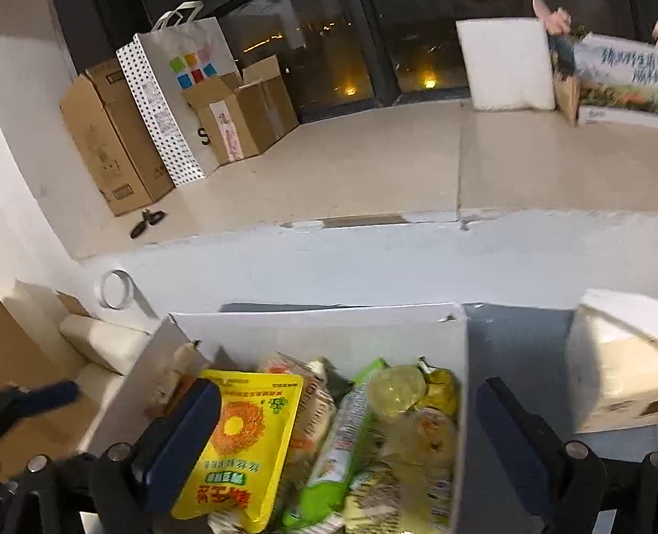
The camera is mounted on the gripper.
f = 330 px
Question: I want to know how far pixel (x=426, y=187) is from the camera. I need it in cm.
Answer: 34.0cm

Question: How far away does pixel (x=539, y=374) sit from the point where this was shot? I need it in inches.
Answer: 10.0in

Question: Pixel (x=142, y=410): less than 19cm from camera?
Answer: no

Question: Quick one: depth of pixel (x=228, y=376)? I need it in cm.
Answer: 25.5cm

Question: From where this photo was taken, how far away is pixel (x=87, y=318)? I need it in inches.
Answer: 36.1in

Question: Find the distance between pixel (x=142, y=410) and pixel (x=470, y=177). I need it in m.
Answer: 0.416m

